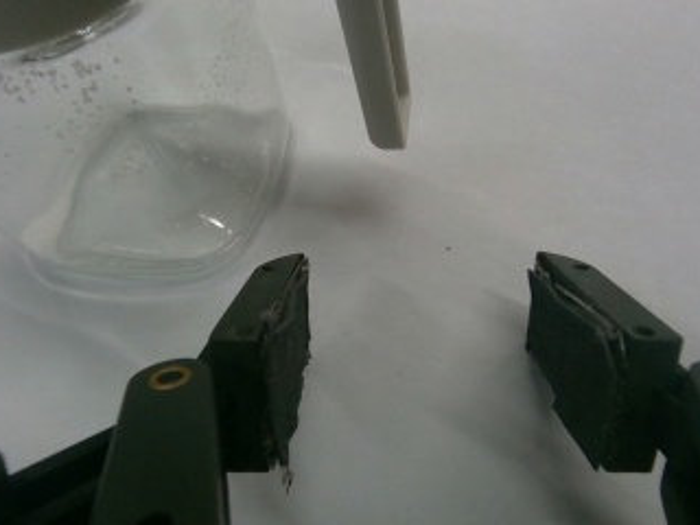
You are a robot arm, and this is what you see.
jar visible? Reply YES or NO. YES.
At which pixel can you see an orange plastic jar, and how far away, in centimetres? I don't see any orange plastic jar in this image.
